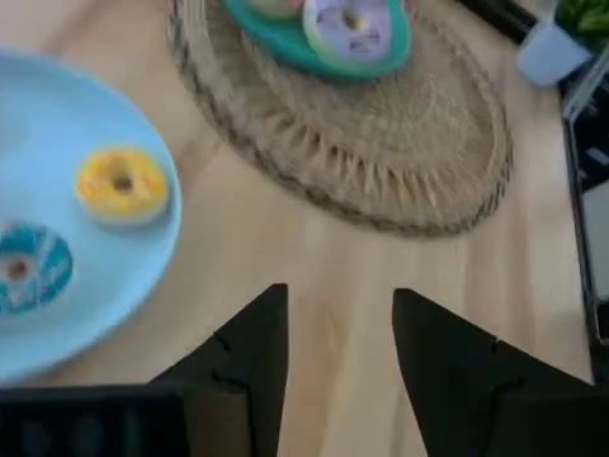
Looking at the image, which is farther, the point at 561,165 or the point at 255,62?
the point at 561,165

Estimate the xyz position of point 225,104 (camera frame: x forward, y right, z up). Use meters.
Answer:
(0.334, -0.064, 0.100)

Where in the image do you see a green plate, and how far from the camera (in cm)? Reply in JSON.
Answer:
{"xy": [322, 66], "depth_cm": 36.9}

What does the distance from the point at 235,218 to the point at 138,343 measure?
0.344 ft

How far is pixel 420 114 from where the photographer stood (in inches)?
17.46

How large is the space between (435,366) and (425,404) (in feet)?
0.036

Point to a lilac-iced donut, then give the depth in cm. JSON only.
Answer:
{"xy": [347, 24], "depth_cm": 37.1}

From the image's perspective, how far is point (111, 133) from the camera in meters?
0.271

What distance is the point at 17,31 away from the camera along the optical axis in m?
0.290

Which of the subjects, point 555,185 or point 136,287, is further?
point 555,185

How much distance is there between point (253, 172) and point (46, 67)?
0.482 ft

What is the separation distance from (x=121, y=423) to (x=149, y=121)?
29.8 centimetres

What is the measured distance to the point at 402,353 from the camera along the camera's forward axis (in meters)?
0.098

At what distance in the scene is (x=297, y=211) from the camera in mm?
319

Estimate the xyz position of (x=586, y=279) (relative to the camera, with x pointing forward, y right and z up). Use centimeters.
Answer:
(44.2, 30.9, -5.6)

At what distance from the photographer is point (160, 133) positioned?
300 mm

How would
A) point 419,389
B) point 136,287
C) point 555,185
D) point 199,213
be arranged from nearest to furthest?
point 419,389, point 136,287, point 199,213, point 555,185

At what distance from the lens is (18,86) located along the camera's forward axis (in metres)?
0.253

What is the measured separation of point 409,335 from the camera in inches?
3.67
